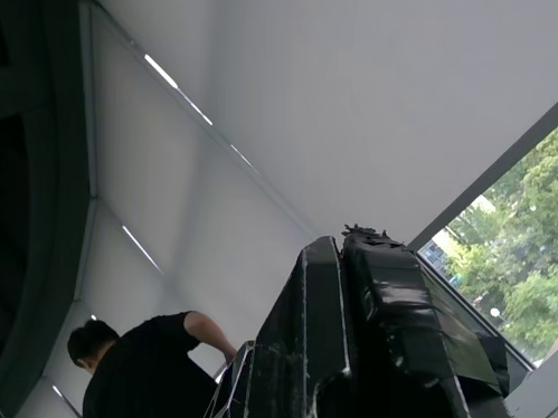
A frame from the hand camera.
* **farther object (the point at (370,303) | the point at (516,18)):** point at (516,18)
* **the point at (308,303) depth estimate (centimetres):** 6.6
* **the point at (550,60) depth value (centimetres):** 65.1
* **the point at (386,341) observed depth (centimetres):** 6.0
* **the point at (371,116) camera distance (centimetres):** 89.9
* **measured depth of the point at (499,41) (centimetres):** 68.6
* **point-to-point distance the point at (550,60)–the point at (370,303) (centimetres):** 74.6
